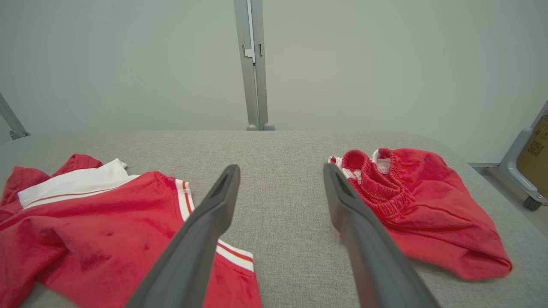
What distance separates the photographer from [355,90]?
0.639 metres

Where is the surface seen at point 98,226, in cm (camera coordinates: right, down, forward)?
(-17.3, 7.4, 20.0)

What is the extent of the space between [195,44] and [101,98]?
37.6cm

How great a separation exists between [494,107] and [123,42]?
44.20 inches

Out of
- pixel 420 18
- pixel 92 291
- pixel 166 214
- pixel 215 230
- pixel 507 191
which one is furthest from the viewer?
pixel 507 191

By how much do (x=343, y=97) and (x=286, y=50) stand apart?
0.225 metres

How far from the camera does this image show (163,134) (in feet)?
1.392

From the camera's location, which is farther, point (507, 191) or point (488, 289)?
point (507, 191)

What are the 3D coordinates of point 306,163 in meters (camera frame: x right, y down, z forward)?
(0.049, 0.017, 0.323)

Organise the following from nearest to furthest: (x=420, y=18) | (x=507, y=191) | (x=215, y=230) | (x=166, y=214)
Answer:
1. (x=215, y=230)
2. (x=166, y=214)
3. (x=420, y=18)
4. (x=507, y=191)

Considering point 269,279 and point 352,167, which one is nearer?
point 269,279

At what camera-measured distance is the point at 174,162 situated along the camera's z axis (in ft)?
1.085

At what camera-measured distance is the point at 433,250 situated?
0.186 meters

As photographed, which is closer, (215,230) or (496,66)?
(215,230)

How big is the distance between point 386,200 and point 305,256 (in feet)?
0.330

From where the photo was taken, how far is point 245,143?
0.378 metres

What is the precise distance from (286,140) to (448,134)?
0.643 metres

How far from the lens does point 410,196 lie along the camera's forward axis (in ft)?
0.744

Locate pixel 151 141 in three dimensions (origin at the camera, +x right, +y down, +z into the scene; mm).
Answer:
(-235, -19, 397)

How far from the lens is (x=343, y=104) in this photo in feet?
2.188

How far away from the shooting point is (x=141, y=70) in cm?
61.6

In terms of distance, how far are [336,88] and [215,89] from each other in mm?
369

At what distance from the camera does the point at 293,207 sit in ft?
0.820
